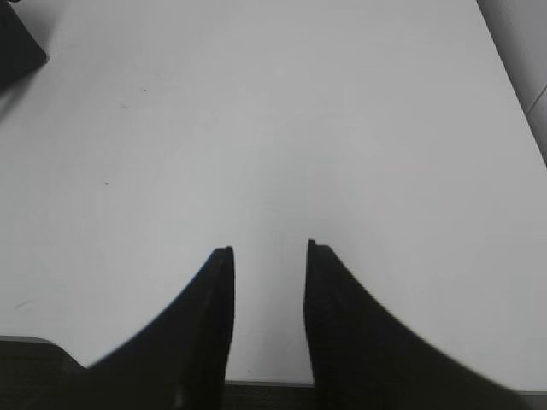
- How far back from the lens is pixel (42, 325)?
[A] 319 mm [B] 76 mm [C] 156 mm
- [A]
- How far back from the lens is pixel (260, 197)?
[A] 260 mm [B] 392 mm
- [B]
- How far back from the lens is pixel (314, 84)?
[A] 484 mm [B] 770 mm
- [A]
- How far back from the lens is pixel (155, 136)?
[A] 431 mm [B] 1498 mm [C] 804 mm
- [A]
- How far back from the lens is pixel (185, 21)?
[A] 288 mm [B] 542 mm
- [B]
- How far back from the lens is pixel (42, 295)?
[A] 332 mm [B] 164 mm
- [A]
